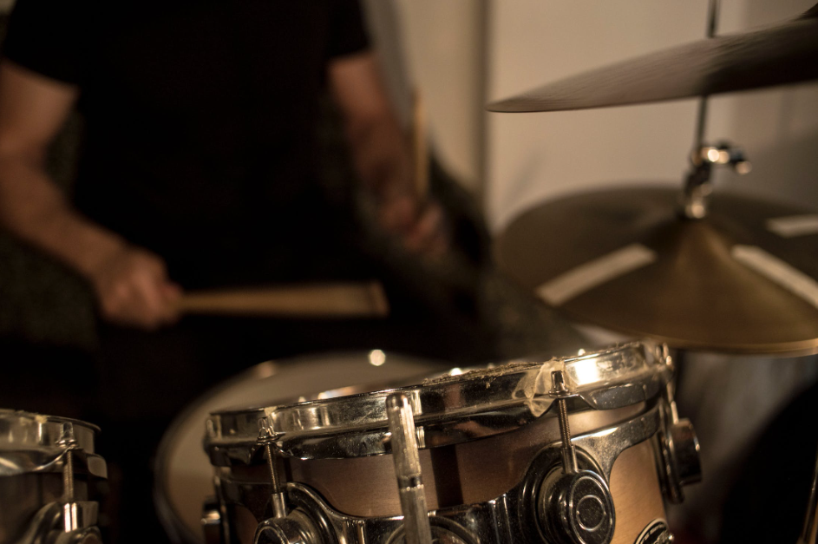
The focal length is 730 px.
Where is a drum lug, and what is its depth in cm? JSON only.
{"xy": [677, 450], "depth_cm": 50.2}
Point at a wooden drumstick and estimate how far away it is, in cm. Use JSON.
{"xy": [291, 300], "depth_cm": 82.1}
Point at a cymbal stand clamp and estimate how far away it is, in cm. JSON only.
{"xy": [703, 173], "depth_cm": 69.6}
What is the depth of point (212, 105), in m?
0.928
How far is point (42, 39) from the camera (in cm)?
81.7
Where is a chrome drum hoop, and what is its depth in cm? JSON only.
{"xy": [441, 408], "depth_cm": 44.2}
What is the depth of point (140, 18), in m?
0.857
